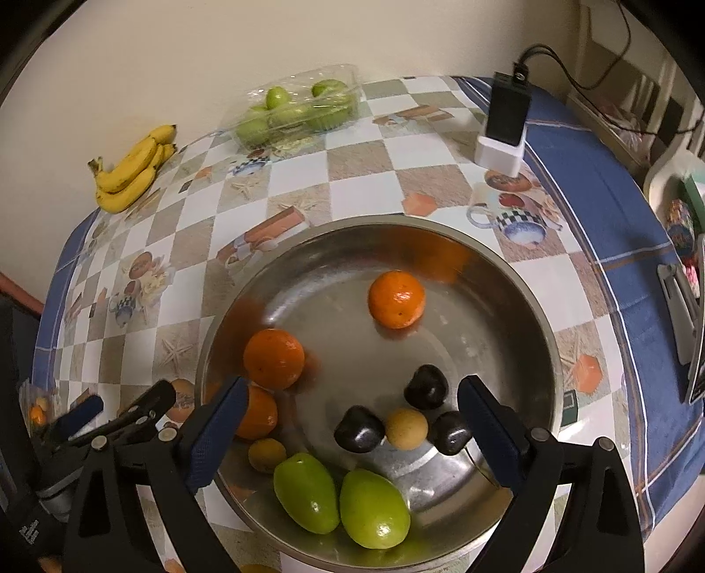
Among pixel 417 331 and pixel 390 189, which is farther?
pixel 390 189

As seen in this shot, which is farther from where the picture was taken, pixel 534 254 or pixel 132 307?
pixel 132 307

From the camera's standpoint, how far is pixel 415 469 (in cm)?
14.6

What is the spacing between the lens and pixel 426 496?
0.137 metres

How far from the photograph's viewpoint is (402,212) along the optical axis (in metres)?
0.220

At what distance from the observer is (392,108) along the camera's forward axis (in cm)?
29.4

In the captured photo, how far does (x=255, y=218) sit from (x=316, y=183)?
71 millimetres

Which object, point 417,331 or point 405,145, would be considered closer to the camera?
point 417,331

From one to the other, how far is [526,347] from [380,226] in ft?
0.415

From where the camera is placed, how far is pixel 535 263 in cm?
18.0

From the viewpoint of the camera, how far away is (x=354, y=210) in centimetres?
23.0

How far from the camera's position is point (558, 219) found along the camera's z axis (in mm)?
188

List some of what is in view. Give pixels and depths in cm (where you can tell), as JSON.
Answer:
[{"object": "clear pack", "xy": [300, 113]}, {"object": "steel bowl", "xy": [520, 281], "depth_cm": 14.5}]

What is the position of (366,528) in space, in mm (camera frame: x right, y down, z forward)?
(8, 120, 107)

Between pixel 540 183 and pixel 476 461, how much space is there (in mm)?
263

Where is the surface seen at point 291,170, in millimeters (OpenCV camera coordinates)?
(-67, -147, 271)

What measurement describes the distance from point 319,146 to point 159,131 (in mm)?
343

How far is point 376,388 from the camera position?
0.171 meters
